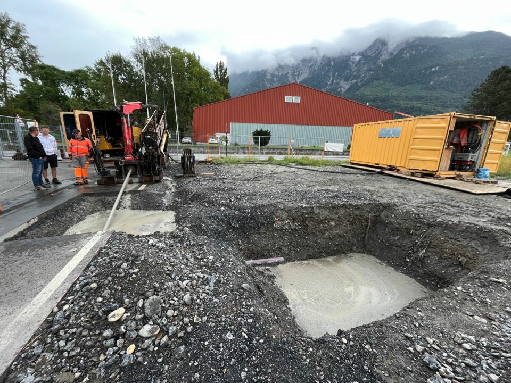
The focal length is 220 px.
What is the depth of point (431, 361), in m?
1.83
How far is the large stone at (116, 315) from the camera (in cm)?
197.7
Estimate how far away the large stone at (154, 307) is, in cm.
210.7
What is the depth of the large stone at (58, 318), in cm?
191.0
